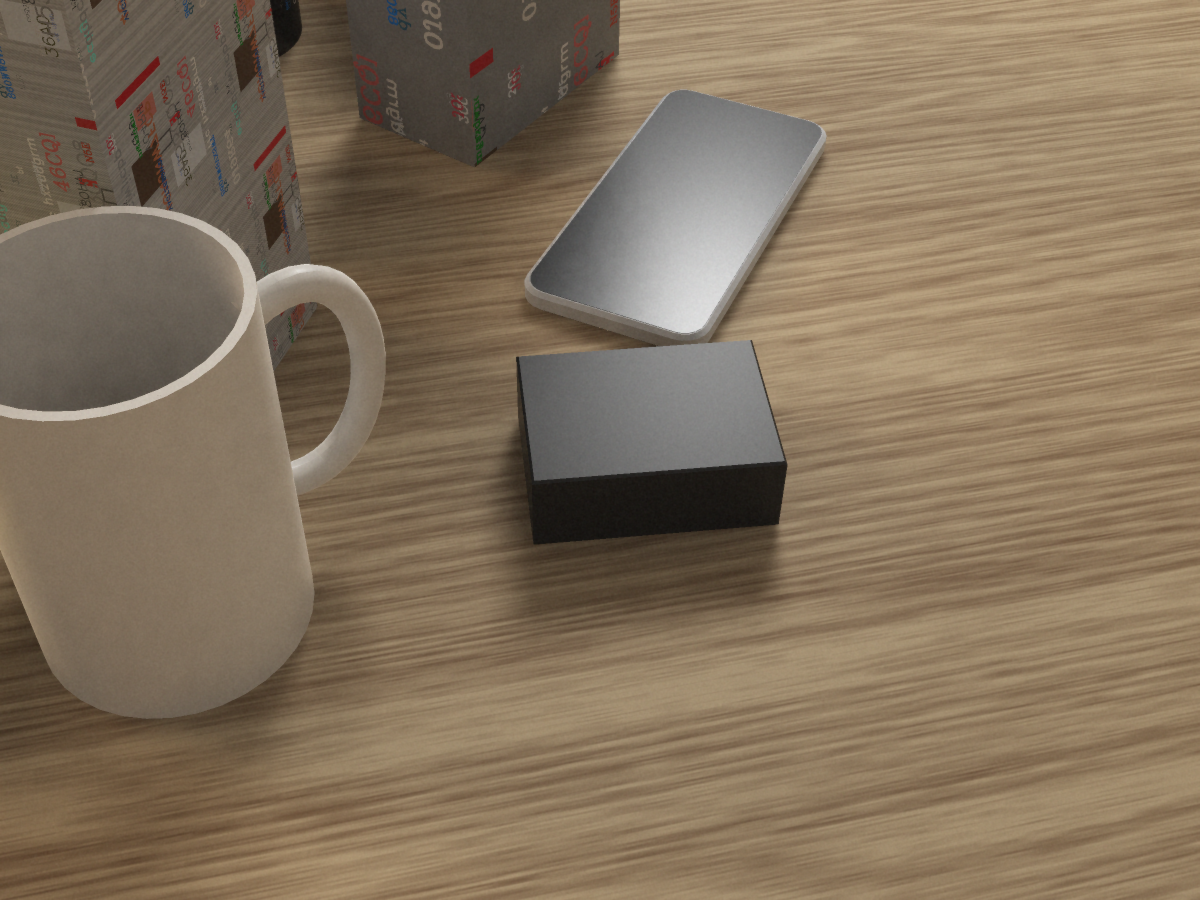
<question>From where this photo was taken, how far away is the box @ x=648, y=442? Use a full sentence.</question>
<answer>From where the picture was taken, the box @ x=648, y=442 is about 0.449 m away.</answer>
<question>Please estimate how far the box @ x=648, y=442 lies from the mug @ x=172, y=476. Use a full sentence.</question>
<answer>Measured in 3D, the distance from the box @ x=648, y=442 to the mug @ x=172, y=476 is 0.149 m.</answer>
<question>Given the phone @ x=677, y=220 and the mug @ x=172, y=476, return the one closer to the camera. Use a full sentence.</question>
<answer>Weighing the phone @ x=677, y=220 against the mug @ x=172, y=476 for camera distance, the nearer is the mug.</answer>
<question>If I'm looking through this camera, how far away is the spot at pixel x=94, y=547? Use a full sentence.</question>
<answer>The photo places the spot at pixel x=94, y=547 at a depth of 0.361 m.</answer>
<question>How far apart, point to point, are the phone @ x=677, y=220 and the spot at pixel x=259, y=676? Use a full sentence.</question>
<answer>The phone @ x=677, y=220 and the spot at pixel x=259, y=676 are 0.236 m apart.</answer>
